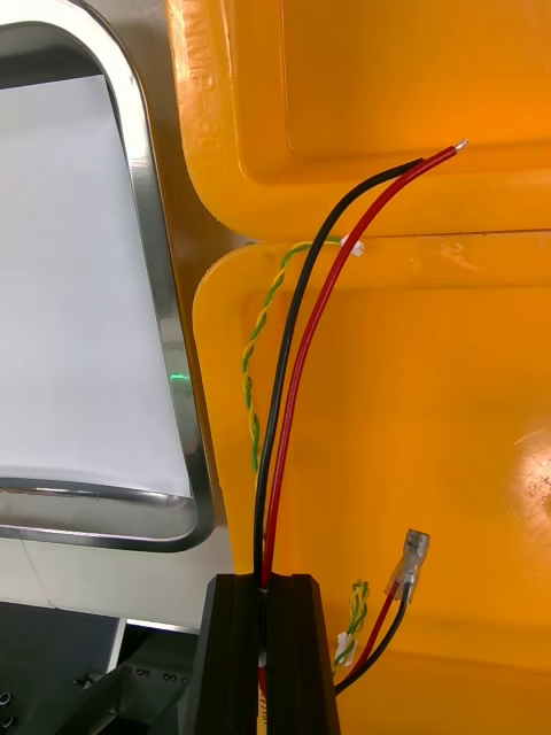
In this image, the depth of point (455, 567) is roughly 25.9 cm.
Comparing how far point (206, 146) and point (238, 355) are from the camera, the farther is point (238, 355).
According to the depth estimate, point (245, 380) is 15.5 cm from the camera.
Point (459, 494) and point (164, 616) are 23.7 cm apart.
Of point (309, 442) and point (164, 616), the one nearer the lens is point (309, 442).
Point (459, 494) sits 23.7 cm from the camera.
